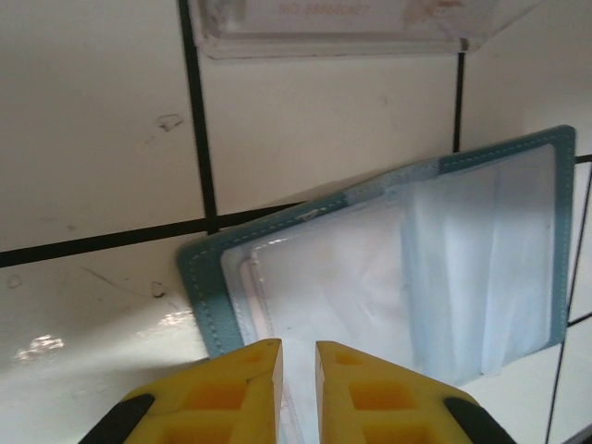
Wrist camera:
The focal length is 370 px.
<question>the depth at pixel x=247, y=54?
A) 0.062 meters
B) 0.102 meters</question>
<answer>B</answer>
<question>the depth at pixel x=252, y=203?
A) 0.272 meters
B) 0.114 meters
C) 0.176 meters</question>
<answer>B</answer>
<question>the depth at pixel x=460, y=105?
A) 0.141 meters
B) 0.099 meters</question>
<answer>A</answer>
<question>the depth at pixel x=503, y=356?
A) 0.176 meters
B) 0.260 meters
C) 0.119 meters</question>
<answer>A</answer>
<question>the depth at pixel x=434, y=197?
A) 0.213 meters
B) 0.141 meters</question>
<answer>B</answer>
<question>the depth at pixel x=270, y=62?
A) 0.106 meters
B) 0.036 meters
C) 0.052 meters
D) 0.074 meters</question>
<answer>A</answer>
